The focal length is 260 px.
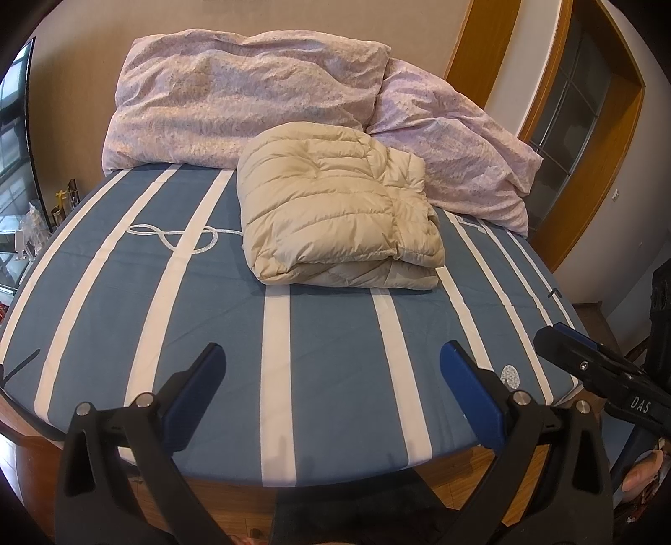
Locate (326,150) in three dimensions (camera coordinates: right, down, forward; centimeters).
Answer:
(-1.2, -18.8, 36.7)

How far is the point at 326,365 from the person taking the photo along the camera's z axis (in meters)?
0.244

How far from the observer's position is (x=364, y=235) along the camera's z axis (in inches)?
10.99

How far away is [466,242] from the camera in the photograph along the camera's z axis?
508mm

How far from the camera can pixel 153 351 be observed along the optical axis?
0.198 metres

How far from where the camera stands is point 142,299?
0.232m

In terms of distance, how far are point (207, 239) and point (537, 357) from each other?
550mm

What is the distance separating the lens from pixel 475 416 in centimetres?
7.2

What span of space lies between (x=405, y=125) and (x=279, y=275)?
0.454 m

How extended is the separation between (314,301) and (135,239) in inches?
10.84

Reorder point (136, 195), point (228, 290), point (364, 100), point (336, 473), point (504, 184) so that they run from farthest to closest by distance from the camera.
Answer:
1. point (504, 184)
2. point (364, 100)
3. point (136, 195)
4. point (228, 290)
5. point (336, 473)

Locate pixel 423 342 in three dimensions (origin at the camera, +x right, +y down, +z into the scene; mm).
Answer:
(109, 85, 292)

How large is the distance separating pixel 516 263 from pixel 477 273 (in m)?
0.195

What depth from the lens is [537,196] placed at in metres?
1.163

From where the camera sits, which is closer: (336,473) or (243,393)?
(336,473)

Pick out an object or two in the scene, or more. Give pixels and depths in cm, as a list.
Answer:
- jacket [340,209]: 28.6 cm
- pillows [247,87]: 40.5 cm

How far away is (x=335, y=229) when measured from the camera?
0.895 feet

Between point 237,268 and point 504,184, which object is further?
point 504,184
